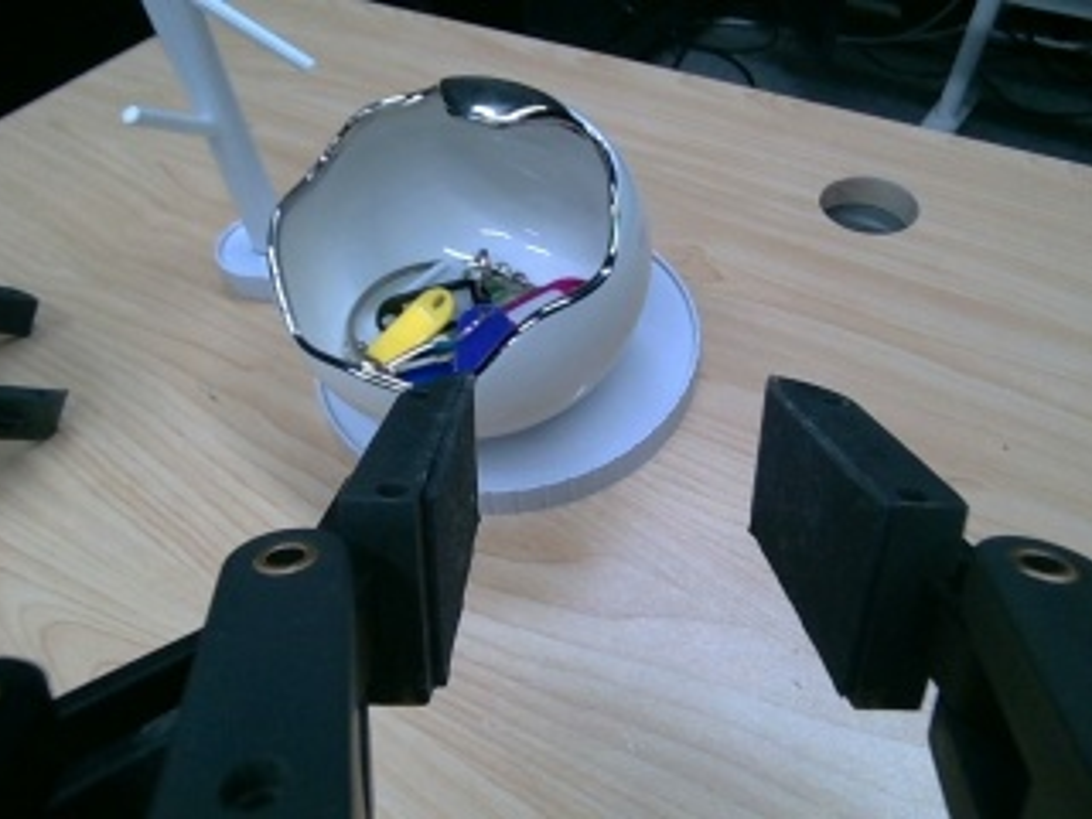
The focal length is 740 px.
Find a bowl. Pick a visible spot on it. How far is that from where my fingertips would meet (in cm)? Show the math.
Where the fingertips would meet: at (616, 452), depth ≈ 11.2 cm
Bowl: at (462, 230), depth ≈ 32.2 cm
Forward = object depth − fingertip depth = 32.2 − 11.2 = 21.0 cm
Right of the fingertips ≈ -5.0 cm
Down from the fingertips ≈ -8.4 cm
Total distance = √(forward² + right² + down²) = √(21.0² + (-5.0)² + (-8.4)²) = 23.2 cm
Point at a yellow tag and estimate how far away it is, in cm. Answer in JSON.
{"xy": [424, 315], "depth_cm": 29.2}
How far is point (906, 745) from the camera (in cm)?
22.6
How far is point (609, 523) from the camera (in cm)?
28.0
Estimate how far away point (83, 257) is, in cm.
40.7
